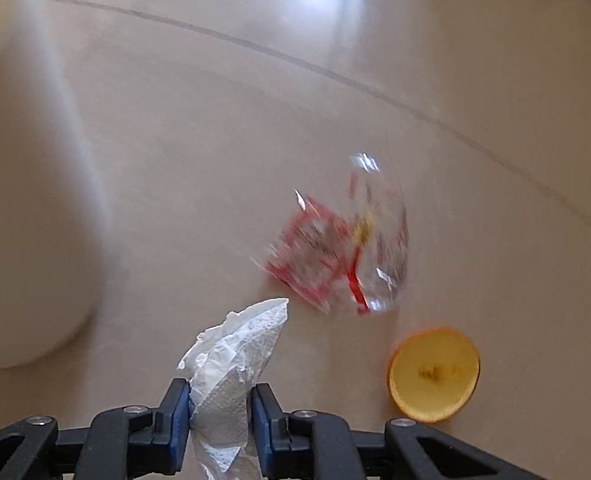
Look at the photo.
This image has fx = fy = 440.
Q1. Distance of the surface at (304, 295) from the lens? Tell me briefly.
A1. Around 34.9 cm.

Q2. Between the surface at (521, 18) and the surface at (353, 240), which is at greater depth? Tell me briefly.
A2. The surface at (521, 18) is farther.

Q3. How far from the camera would you say the surface at (459, 360) is? Tell me briefly.
A3. I'd say 33.1 cm.

Q4. From the surface at (459, 360), how far is the surface at (521, 18)? Tell me briefly.
A4. Approximately 63.0 cm.

